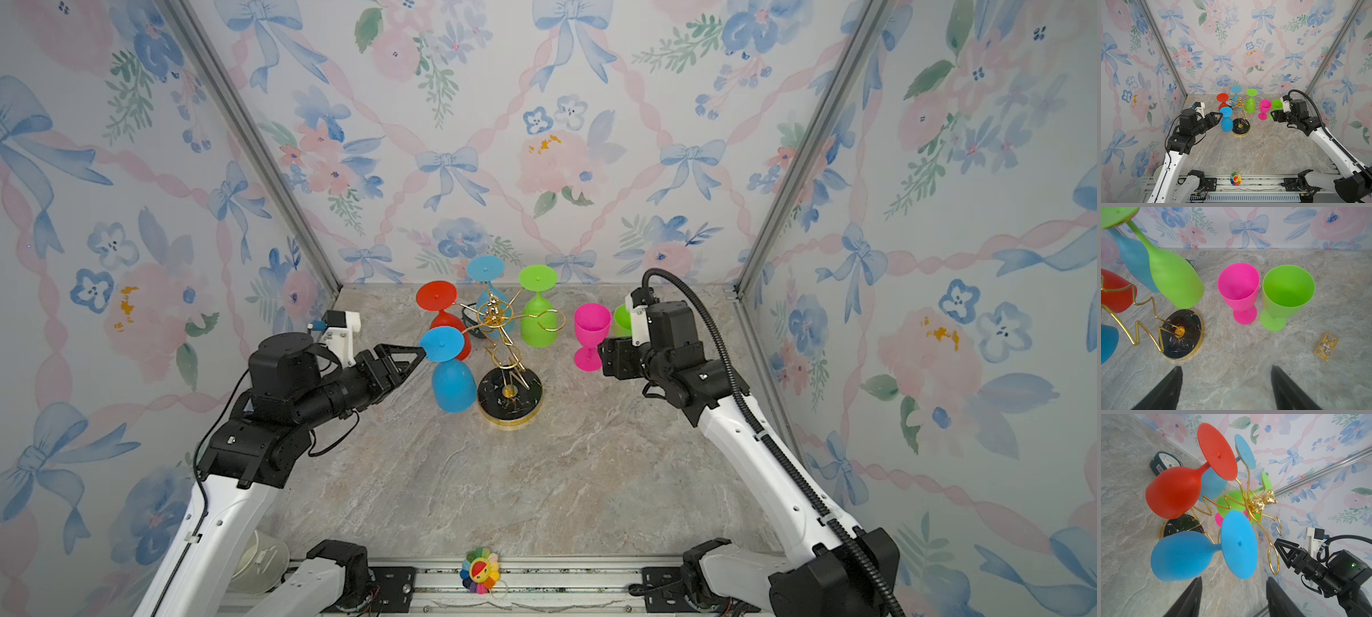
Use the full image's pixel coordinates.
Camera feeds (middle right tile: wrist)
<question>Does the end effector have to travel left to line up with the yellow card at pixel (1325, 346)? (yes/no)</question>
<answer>no</answer>
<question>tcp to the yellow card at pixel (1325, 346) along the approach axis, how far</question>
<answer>~0.146 m</answer>
